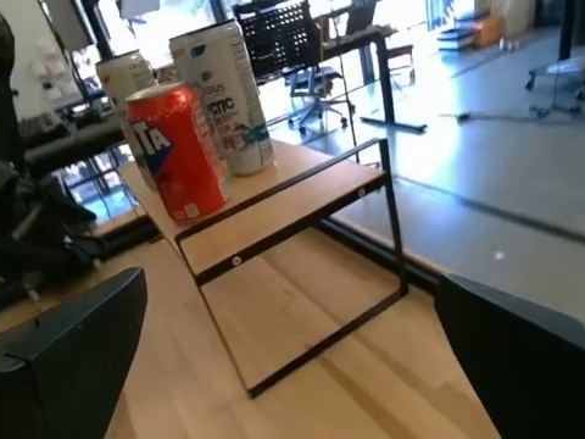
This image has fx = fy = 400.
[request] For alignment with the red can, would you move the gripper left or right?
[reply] Left!
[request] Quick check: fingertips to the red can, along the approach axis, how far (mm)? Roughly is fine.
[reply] About 241 mm along the axis.
